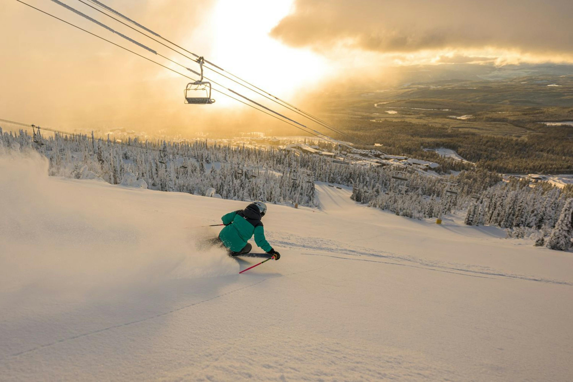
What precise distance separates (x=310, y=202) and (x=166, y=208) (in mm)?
48073

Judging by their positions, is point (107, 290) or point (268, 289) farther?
point (268, 289)

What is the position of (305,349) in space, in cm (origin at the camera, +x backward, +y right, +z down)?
(-330, 24, 194)

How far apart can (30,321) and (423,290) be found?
7390 mm

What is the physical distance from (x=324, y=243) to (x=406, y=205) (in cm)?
3780

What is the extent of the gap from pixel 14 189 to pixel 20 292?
13.5 ft

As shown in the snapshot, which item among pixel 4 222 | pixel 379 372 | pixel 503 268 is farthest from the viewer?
pixel 503 268

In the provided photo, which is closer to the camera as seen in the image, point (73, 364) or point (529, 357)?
point (73, 364)

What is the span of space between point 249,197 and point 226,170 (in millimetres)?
13004

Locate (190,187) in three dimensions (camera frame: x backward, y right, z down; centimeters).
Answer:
(-6644, -2358, -75)

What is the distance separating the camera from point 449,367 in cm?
349

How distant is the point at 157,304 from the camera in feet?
12.6

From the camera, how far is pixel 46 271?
413 cm

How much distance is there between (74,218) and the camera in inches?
239

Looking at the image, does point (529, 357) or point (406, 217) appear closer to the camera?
point (529, 357)

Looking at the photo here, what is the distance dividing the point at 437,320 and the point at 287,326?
303cm

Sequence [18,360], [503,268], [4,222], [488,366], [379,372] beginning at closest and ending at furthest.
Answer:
[18,360] → [379,372] → [488,366] → [4,222] → [503,268]

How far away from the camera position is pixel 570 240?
17.6 meters

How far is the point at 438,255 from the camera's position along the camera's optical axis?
12.0 metres

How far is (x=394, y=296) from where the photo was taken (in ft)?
19.3

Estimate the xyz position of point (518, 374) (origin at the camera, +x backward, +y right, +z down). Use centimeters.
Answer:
(-364, 312, 247)

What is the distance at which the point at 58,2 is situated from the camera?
22.6 feet

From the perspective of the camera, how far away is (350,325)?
416 centimetres
